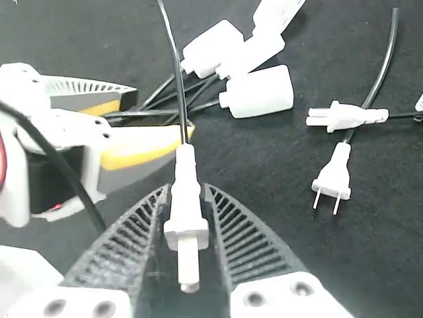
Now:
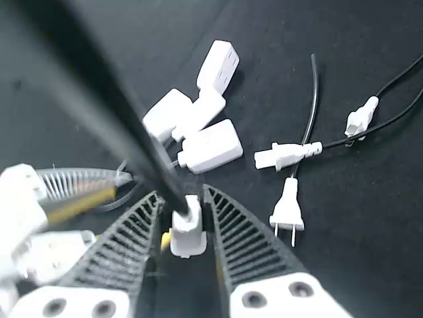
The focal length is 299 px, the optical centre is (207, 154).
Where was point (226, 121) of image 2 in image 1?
[281, 67]
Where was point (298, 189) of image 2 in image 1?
[350, 156]
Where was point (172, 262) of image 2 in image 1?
hidden
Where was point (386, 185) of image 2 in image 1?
out of view
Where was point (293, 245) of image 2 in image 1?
[334, 213]
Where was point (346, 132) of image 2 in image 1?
[416, 106]
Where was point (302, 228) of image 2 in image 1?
[347, 198]
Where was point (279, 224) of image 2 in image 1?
[322, 190]
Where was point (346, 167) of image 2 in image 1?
[407, 143]
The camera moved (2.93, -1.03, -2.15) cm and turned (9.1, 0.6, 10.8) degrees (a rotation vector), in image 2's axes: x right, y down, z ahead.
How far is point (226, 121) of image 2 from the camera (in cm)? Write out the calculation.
In image 1: (281, 67)
Lens distortion: small
Without the rotation = (281, 67) rotated by (-9.1, -0.6, -10.8) degrees = (263, 105)
Shift in x = 263 - 226 = 37 px
Pixels from centre = 263 - 207 = 56 px
Depth = (focal length * move right - pixels from centre * move ahead) / shift = (299 * 2.93 - 56 * (-2.15)) / 37 = (876.07 - (-120.4)) / 37 = 996.47 / 37 = 26.9 cm
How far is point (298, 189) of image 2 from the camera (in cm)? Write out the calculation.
In image 1: (350, 156)
Lens distortion: small
Without the rotation = (350, 156) rotated by (-9.1, -0.6, -10.8) degrees = (349, 177)
Shift in x = 349 - 298 = 51 px
Pixels from centre = 349 - 207 = 142 px
Depth = (focal length * move right - pixels from centre * move ahead) / shift = (299 * 2.93 - 142 * (-2.15)) / 51 = (876.07 - (-305.3)) / 51 = 1181.37 / 51 = 23.2 cm
